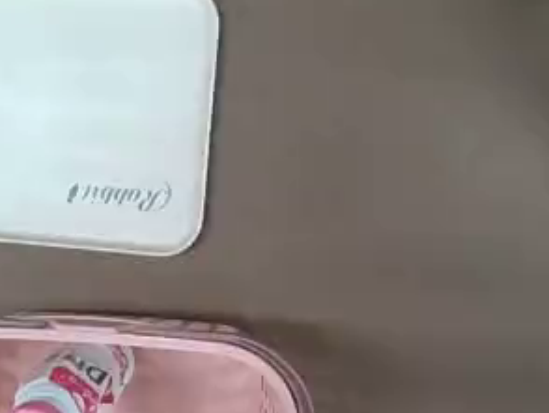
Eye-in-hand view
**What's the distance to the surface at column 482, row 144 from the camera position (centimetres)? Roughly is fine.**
The camera is 62 cm from the surface at column 482, row 144.

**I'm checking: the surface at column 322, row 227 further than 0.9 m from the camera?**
No.

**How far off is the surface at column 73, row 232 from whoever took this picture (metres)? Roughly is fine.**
Approximately 0.61 m.

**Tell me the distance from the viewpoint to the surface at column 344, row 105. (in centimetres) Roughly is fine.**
Roughly 62 cm from the viewpoint.

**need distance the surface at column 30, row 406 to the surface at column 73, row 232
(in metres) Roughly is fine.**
Somewhere around 0.21 m.

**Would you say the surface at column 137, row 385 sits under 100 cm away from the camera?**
Yes.

